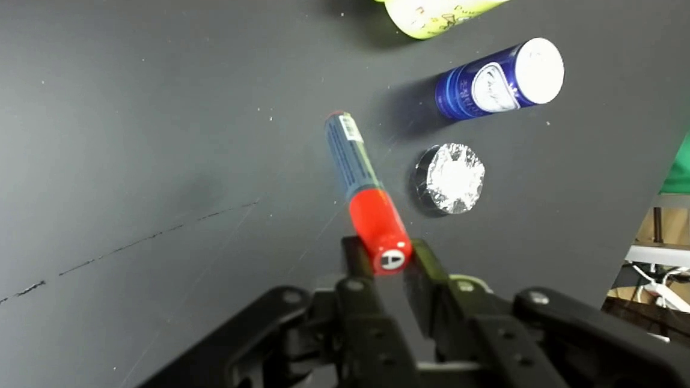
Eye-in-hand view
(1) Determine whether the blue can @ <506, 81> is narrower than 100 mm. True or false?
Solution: True
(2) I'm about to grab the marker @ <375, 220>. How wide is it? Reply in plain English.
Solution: To grasp the marker @ <375, 220>, the gripper must open about 15 mm.
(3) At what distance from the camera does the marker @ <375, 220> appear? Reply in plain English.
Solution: Seen from the camera, the marker @ <375, 220> lies at a depth of 166 mm.
